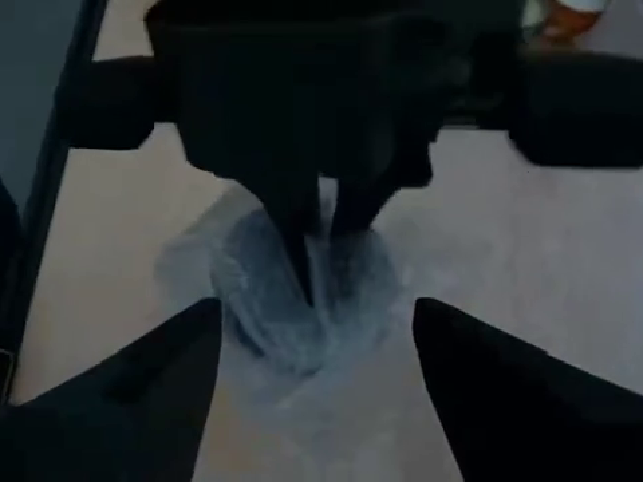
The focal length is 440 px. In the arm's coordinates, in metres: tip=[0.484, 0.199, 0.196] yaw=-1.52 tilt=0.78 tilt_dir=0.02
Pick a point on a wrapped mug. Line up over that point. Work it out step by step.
Wrapped mug: at (299, 295)
Spot straight below the gripper: (291, 366)
Gap right in the picture ~ 0.003 m
Gap up in the picture ~ 0.028 m
Picture right, in the arm's axes = (cos(yaw), sin(yaw)) = (cos(-1.52), sin(-1.52)) = (0.051, -0.999)
Picture up, in the arm's axes = (-sin(yaw), cos(yaw)) = (0.999, 0.051)
Move = gap right * picture right + gap up * picture up = 0.003 * (0.051, -0.999) + 0.028 * (0.999, 0.051) = (0.028, -0.002) m
New position = tip + move = (0.484, 0.199) + (0.028, -0.002) = (0.512, 0.197) m
Length of the move = sqrt(0.028**2 + (-0.002)**2) = 0.028 m
Lined up before the move (within 0.02 m)? 0.028 >= 0.02, so no
